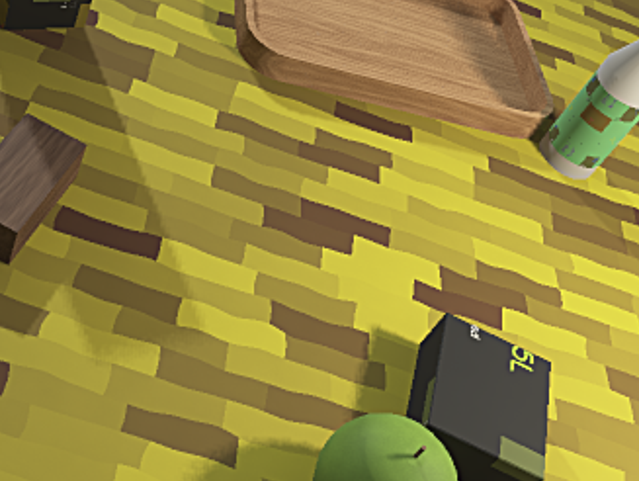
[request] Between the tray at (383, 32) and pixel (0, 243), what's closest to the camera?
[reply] pixel (0, 243)
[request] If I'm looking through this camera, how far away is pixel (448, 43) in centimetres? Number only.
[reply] 91.4
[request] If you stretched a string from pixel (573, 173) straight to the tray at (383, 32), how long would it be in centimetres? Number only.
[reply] 20.8
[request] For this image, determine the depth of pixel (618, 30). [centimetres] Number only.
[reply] 106.8
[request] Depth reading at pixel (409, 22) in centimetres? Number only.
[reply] 91.2
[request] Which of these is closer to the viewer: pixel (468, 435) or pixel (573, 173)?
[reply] pixel (468, 435)
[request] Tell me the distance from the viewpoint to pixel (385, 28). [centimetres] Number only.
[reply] 89.0
